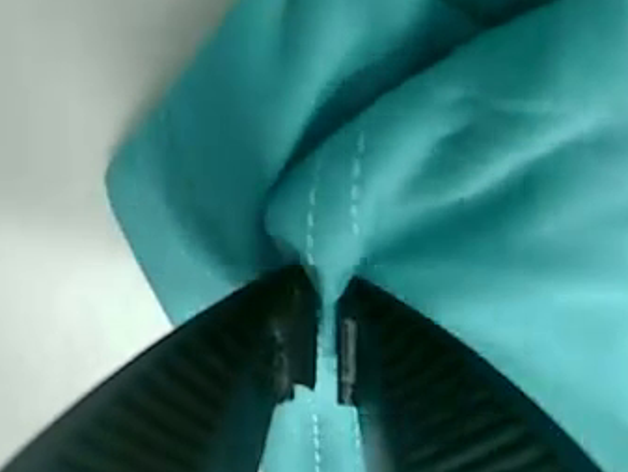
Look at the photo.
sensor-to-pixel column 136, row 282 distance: 0.130 metres
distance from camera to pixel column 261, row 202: 0.119 metres
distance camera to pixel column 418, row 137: 0.112 metres
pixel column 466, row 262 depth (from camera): 0.123 metres
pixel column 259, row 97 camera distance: 0.111 metres
